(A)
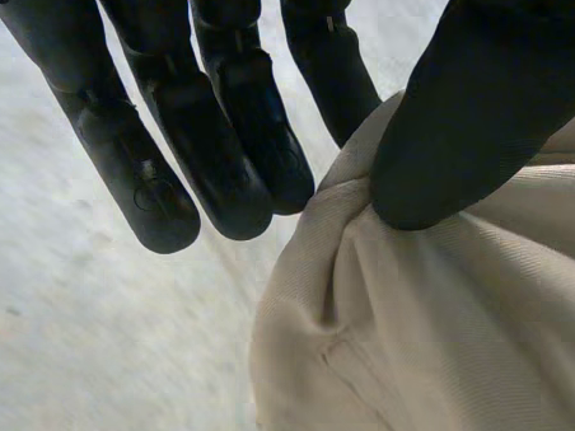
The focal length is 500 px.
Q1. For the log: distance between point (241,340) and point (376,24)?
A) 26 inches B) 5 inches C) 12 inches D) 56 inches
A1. A

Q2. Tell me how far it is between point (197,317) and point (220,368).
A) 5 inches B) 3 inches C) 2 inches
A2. B

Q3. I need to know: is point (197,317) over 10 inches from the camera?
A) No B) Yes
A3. B

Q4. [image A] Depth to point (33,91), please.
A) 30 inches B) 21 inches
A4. A

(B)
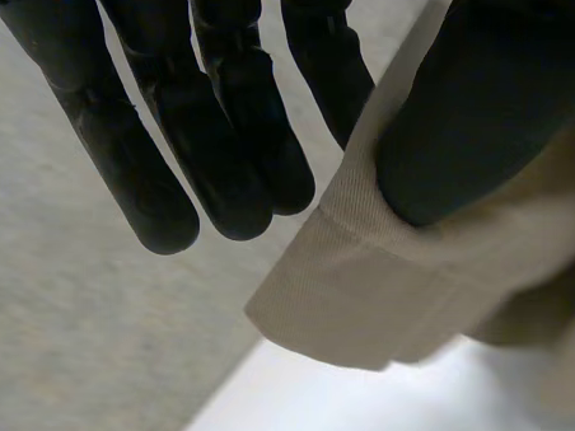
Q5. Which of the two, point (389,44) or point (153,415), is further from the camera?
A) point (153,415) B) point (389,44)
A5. B

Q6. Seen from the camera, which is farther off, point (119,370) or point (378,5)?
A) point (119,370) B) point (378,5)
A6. B

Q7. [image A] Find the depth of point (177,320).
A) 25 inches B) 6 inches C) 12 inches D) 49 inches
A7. A

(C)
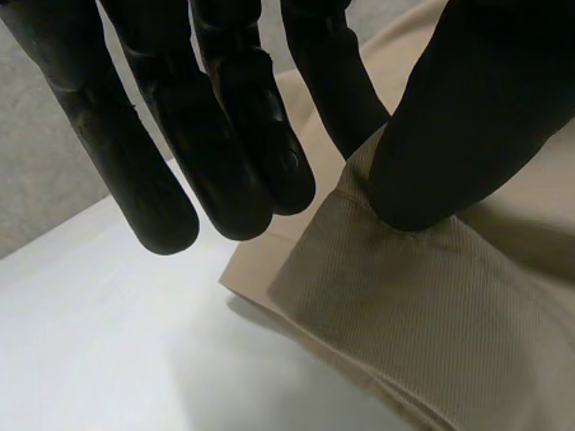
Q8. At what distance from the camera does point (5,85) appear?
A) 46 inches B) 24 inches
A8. B

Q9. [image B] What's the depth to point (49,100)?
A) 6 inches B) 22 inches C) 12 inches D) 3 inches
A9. B

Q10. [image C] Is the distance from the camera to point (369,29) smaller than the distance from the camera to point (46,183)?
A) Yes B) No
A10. B

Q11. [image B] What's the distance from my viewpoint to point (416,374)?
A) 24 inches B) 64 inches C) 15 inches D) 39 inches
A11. C

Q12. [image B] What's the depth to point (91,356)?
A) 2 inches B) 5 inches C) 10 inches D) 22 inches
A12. D

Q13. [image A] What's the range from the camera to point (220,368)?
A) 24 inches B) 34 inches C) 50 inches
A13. A

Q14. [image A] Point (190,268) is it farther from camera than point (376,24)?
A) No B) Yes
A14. A

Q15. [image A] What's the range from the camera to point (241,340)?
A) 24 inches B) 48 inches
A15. A

